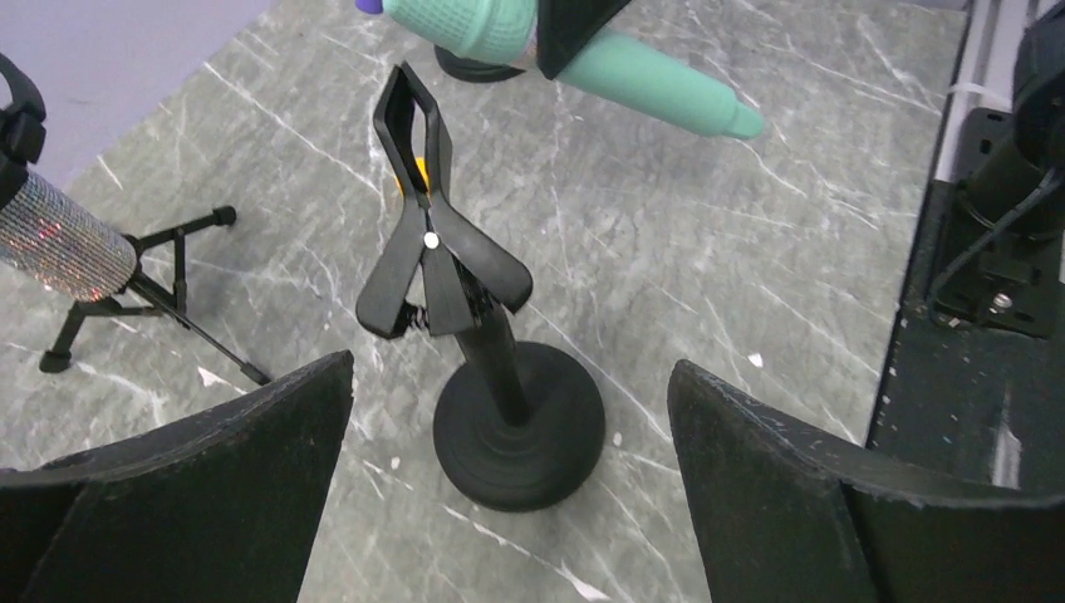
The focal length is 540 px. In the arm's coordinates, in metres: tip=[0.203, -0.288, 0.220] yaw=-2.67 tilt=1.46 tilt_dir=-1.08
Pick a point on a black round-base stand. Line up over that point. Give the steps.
Black round-base stand: at (519, 421)
Spot straight below the gripper: (558, 522)
Offset right in the picture ≈ -0.021 m
Offset up in the picture ≈ 0.052 m
Picture right, in the arm's axes = (cos(yaw), sin(yaw)) = (cos(-2.67), sin(-2.67)) = (-0.891, -0.454)
Picture up, in the arm's axes = (-sin(yaw), cos(yaw)) = (0.454, -0.891)
Move = offset right × picture right + offset up × picture up = -0.021 × (-0.891, -0.454) + 0.052 × (0.454, -0.891) = (0.042, -0.037) m
New position = tip + move = (0.203, -0.288) + (0.042, -0.037) = (0.245, -0.325) m
Length of the move = √(0.042² + (-0.037)²) = 0.056 m
Lined up already (within 0.02 m)? 0.056 ≥ 0.02, so no
